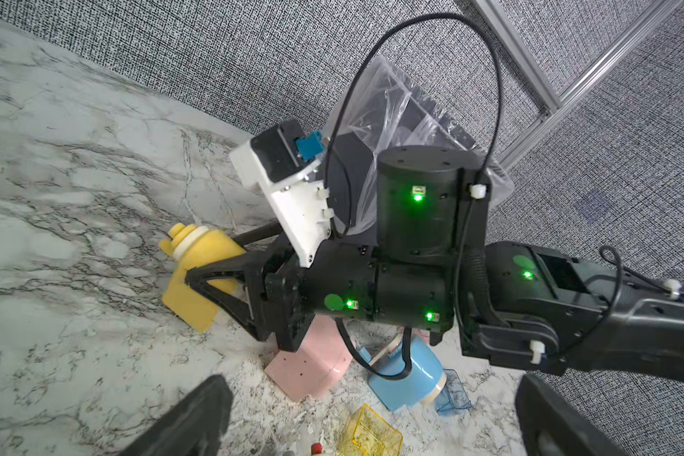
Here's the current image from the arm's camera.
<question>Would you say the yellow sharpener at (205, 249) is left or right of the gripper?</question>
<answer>left</answer>
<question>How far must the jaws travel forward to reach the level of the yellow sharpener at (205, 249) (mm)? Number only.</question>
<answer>143</answer>
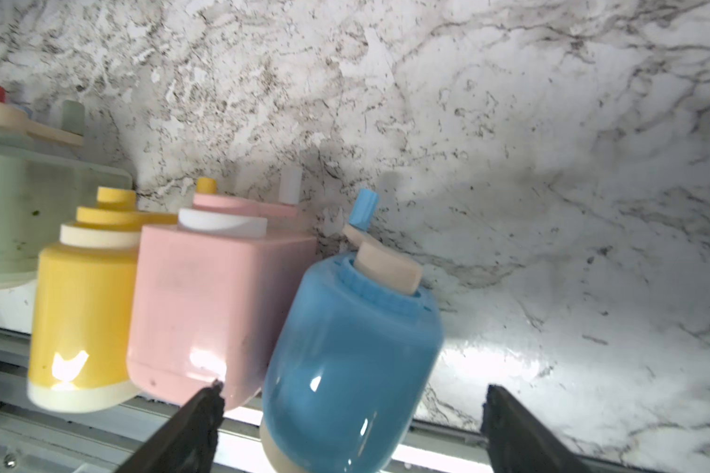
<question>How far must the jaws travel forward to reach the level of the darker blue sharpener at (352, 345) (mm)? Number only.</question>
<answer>14</answer>
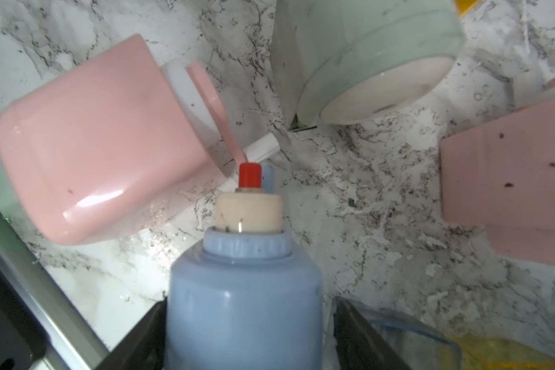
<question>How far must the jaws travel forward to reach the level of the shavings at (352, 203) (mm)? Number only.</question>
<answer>71</answer>
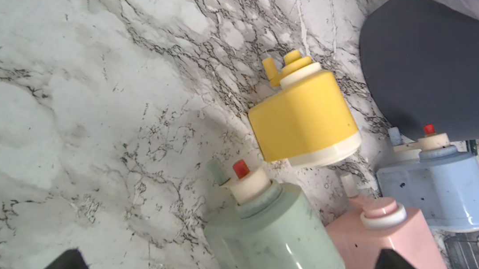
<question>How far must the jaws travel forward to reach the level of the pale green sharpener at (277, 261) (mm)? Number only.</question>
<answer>43</answer>
